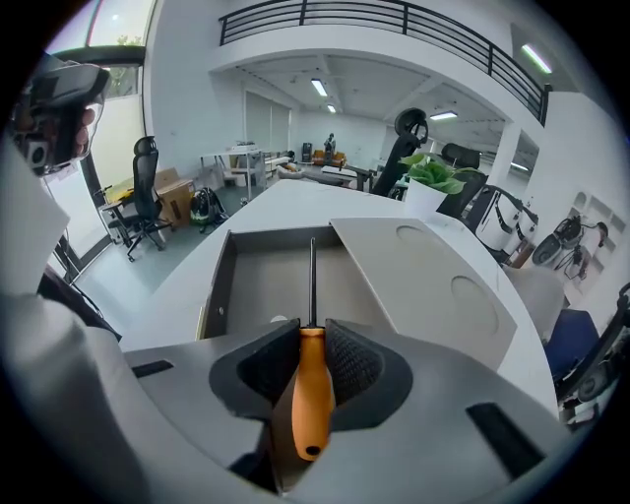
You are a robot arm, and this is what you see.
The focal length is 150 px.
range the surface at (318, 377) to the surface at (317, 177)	80.1 cm
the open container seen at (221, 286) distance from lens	13.0 cm
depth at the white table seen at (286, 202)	34.5 cm
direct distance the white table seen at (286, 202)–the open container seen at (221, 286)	26.3 cm
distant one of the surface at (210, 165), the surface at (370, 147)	The surface at (370, 147)
